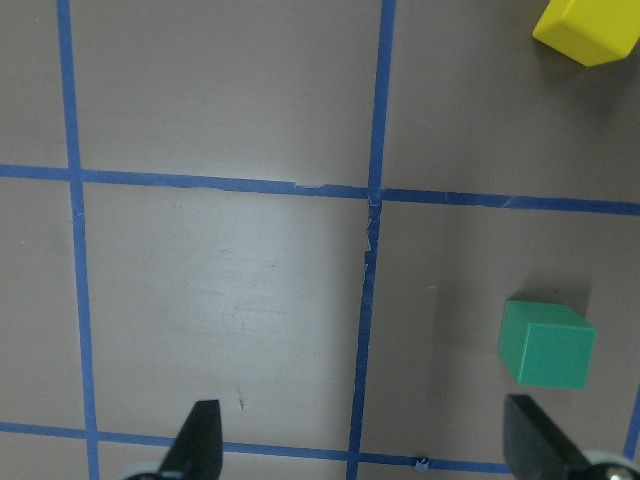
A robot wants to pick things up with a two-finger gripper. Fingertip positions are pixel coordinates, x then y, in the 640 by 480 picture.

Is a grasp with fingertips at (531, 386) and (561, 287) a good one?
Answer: Yes

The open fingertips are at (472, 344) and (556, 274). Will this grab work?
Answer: No

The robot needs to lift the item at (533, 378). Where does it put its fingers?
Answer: [[496, 371], [583, 305]]

